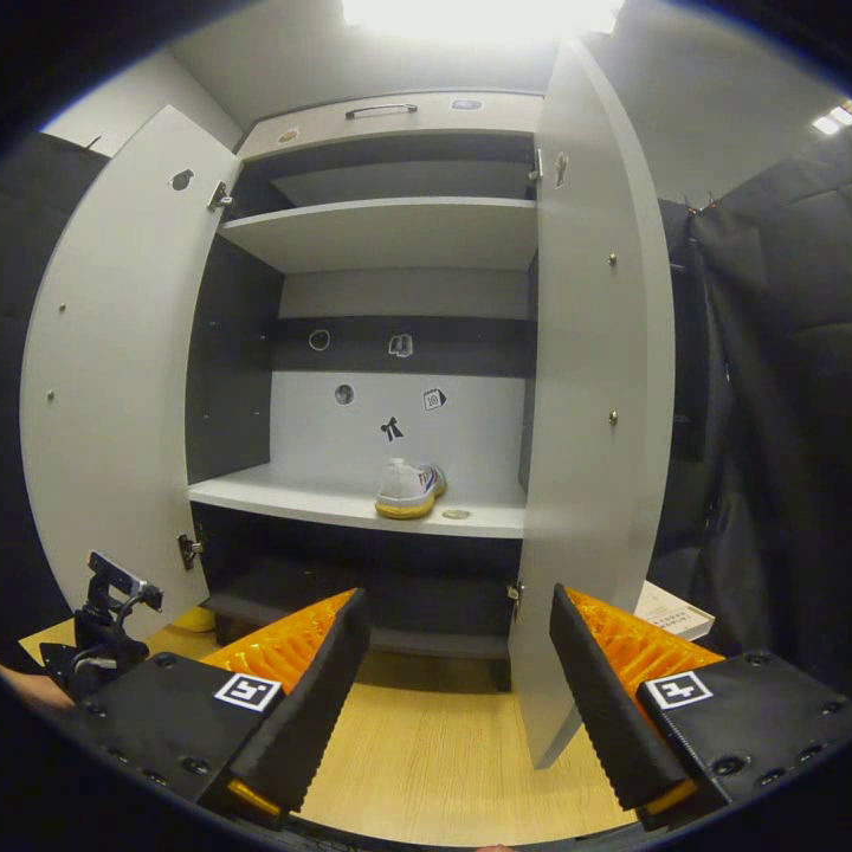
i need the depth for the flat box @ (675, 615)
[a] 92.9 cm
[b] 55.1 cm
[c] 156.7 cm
b
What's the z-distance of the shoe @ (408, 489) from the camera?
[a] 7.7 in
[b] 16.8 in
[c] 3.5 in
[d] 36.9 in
b
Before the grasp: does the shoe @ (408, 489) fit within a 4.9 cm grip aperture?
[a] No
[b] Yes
a
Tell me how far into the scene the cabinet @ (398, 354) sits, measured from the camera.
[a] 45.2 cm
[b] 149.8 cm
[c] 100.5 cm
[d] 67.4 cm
d
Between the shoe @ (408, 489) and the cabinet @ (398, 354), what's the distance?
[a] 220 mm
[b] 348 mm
b
